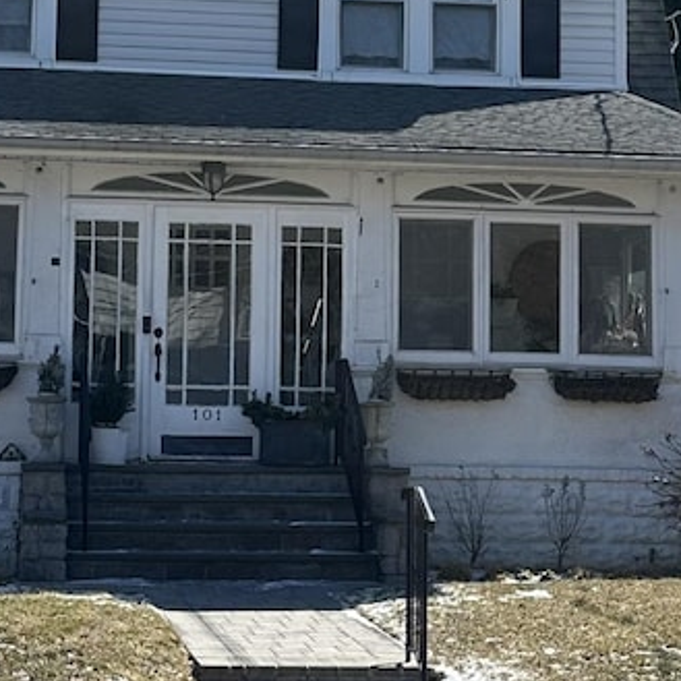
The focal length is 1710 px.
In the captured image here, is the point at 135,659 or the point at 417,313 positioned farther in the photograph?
the point at 417,313

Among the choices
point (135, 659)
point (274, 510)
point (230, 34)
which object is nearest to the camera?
point (135, 659)

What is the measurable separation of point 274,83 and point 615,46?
349 centimetres

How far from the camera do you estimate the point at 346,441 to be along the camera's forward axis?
14480 mm

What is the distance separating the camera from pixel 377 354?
1509 centimetres

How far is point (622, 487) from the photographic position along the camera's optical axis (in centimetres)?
1529

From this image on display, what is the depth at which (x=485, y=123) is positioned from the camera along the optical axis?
1552cm

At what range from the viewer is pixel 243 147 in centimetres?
1427

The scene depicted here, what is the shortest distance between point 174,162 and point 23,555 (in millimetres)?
3769

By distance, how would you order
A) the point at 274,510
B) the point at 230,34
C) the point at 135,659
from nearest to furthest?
the point at 135,659 < the point at 274,510 < the point at 230,34

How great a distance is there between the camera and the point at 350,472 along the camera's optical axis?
14.2 metres

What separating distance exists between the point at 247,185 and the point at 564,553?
13.9 ft

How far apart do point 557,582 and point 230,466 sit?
9.27 feet

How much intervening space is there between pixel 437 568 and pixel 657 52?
625 cm

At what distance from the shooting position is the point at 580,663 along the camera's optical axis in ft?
35.0

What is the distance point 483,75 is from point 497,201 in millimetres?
1888

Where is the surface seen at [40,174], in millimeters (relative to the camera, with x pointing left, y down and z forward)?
(2612, -1439, 14764)

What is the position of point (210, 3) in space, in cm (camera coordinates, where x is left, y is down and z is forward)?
(126, -327, 1641)

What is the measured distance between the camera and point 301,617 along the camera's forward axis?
1194 cm

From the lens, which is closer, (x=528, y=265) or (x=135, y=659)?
(x=135, y=659)

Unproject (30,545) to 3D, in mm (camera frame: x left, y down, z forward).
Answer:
(2384, 1574, 13163)

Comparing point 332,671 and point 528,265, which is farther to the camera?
point 528,265

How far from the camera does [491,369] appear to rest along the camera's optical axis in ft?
50.0
